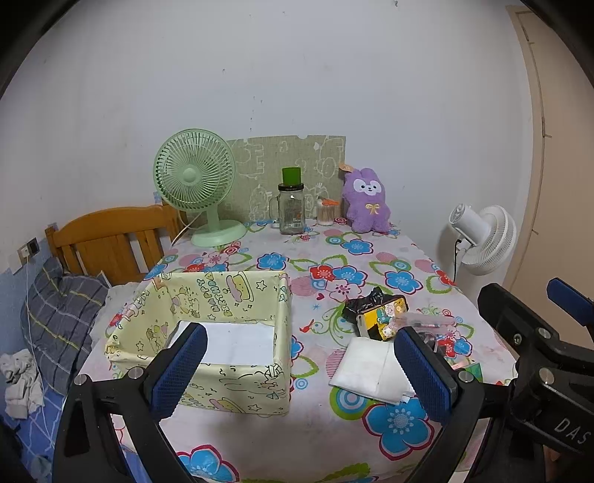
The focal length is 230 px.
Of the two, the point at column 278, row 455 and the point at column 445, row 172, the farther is the point at column 445, row 172.
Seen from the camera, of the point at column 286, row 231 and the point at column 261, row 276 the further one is the point at column 286, row 231.
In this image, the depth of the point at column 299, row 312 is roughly 14.3 inches.
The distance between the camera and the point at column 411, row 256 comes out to 20.2 inches.
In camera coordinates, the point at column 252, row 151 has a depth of 25.8 inches.
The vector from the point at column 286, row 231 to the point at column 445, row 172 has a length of 25.9 inches.
